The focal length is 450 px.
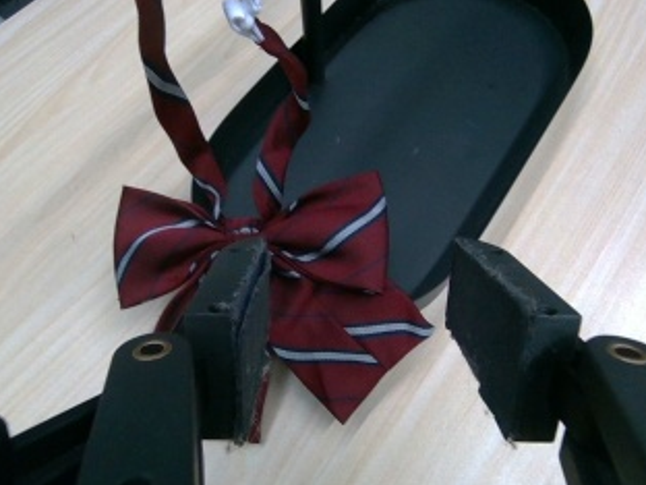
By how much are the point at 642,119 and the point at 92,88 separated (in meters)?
0.370

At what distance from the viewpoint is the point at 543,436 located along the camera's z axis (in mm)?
78

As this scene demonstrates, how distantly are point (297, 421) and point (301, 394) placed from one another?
13 mm

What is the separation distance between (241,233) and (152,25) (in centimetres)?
9.1

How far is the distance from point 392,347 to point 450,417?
0.046 m

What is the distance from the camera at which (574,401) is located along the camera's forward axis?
0.070 metres

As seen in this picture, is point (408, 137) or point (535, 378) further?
point (408, 137)

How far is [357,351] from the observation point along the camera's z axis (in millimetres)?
201

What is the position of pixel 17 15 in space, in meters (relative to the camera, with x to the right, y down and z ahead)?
(-0.246, -0.183, 0.360)

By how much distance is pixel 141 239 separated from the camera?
0.682 ft

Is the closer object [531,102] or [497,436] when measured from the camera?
[497,436]

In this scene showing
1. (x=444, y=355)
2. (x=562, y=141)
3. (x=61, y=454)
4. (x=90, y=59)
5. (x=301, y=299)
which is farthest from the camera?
(x=90, y=59)

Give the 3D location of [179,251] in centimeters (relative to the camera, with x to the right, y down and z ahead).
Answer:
(-6.6, 0.4, 20.4)

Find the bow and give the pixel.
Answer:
[297, 253]

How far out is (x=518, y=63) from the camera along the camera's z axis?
0.999 feet

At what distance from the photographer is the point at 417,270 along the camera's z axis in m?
0.243

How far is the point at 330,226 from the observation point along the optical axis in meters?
0.199

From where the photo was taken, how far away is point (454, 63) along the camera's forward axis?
0.305m
